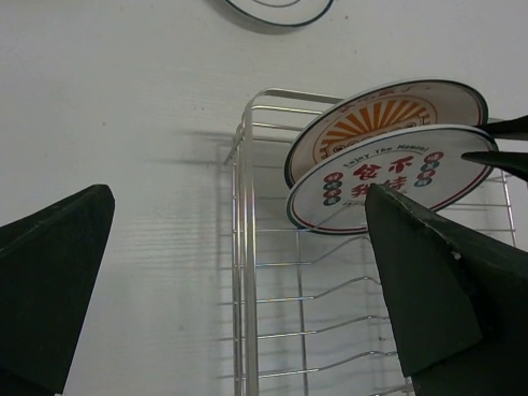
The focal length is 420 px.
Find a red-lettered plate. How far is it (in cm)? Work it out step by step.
Location: (418, 162)
Edge pixels: (286, 208), (495, 147)
Apparent size = √((495 - 286)² + (208 - 147)²) = 218 px
True size ≈ 16.9 cm
Distance from the camera = focal length · true size / apparent size = 420 · 16.9 / 218 = 32.6 cm
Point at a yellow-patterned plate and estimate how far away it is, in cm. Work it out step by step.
Location: (404, 104)
Edge pixels: (288, 151), (476, 90)
Apparent size = √((476 - 288)² + (151 - 90)²) = 198 px
True size ≈ 14.6 cm
Distance from the camera = focal length · true size / apparent size = 420 · 14.6 / 198 = 31.0 cm
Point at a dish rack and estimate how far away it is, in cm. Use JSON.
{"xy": [312, 335], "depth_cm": 38.4}
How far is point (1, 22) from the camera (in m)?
0.354
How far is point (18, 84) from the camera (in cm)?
34.6
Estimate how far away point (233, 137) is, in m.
0.409
